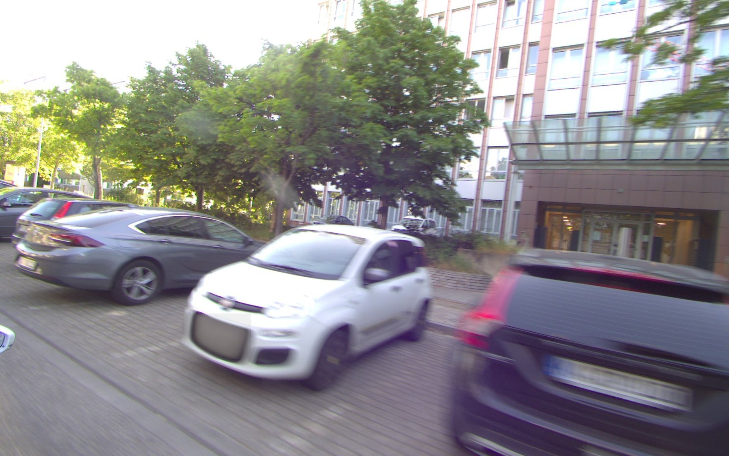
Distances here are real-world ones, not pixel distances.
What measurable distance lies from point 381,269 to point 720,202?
17.9m

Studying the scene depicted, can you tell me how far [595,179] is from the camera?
17.6 meters

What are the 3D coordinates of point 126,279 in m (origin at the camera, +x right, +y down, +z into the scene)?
(-3.44, 0.57, 5.38)

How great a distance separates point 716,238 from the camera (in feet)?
50.9

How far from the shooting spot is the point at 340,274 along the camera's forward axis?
12.8ft

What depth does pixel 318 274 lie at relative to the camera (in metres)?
3.81

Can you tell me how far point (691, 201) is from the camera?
51.6 ft

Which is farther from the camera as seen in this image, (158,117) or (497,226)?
(497,226)

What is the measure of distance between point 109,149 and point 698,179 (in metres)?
26.0

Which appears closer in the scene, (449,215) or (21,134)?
(449,215)

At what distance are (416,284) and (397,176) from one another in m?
8.43

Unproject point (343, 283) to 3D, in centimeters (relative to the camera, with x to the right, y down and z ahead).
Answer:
(-22, 42, 365)

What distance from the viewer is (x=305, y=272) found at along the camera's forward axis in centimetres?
390

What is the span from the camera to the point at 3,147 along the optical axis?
3774cm

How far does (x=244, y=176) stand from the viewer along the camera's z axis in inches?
683

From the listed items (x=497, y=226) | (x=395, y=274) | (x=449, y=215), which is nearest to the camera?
(x=395, y=274)

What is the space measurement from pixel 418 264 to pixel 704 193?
16.9 m

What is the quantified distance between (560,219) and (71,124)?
28457mm

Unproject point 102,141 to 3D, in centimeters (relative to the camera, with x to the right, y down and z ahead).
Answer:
(-1220, -429, 1736)

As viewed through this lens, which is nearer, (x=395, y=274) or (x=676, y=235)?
(x=395, y=274)

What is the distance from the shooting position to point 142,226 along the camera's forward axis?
18.9 ft

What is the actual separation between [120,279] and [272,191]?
979cm

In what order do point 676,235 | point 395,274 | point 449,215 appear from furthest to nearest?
1. point 676,235
2. point 449,215
3. point 395,274
